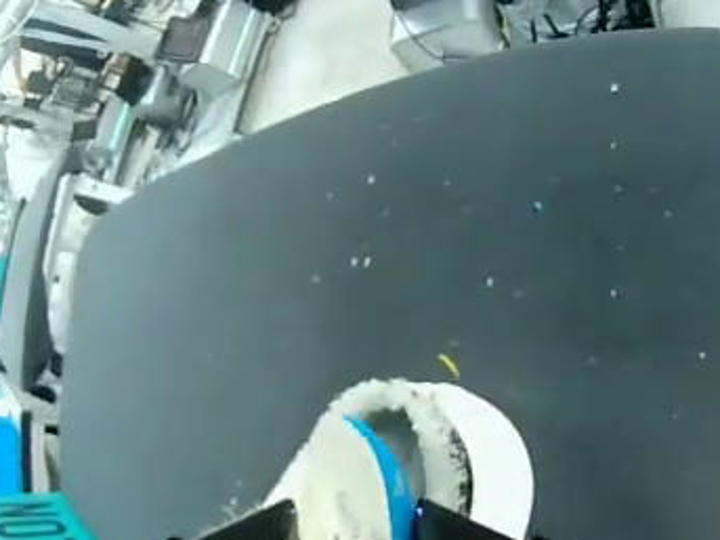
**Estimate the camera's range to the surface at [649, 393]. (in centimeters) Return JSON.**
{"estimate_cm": 12.2}

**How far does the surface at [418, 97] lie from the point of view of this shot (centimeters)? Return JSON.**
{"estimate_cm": 22.0}

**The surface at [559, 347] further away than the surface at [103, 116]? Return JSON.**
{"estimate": false}

